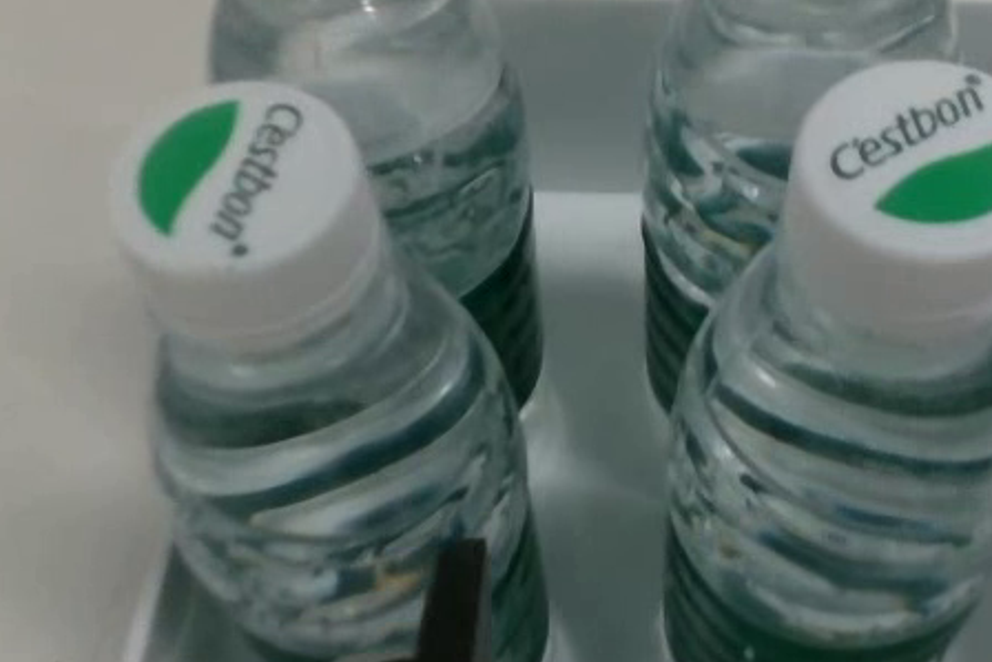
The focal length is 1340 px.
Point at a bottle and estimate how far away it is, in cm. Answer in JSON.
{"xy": [337, 437], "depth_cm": 18.7}
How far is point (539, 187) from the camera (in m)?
0.397
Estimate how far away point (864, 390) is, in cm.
17.9
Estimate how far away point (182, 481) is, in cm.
19.5
